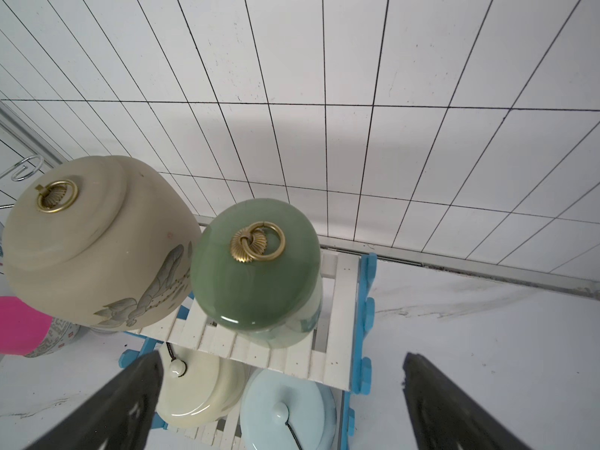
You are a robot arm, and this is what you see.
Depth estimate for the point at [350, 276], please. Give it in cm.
22.3 cm
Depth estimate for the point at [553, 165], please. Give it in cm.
31.5 cm
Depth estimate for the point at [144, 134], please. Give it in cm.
45.1 cm
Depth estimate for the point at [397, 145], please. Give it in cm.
34.6 cm
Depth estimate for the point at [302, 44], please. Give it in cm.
27.0 cm
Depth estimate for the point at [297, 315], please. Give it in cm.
14.3 cm
